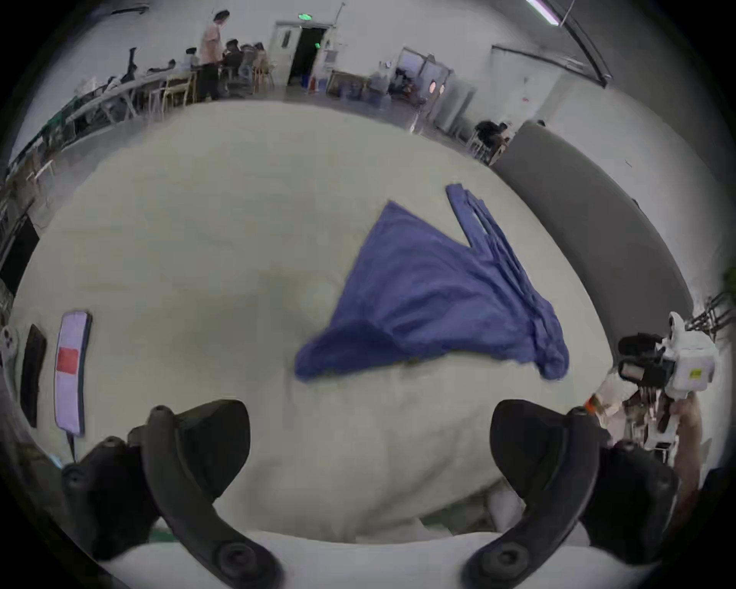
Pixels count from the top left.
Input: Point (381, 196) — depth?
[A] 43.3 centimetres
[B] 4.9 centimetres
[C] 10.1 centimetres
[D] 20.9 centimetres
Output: [A]
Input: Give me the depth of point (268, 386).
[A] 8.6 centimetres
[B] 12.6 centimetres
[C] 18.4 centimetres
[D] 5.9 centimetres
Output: [C]
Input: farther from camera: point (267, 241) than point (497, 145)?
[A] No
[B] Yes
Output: [A]
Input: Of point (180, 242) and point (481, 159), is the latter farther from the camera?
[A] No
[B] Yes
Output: [B]
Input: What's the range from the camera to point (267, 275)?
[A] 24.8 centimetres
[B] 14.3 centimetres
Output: [A]
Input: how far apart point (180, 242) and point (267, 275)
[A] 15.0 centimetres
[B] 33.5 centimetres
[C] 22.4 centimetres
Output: [A]
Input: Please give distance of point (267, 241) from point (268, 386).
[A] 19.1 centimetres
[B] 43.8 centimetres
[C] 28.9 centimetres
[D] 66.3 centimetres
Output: [A]
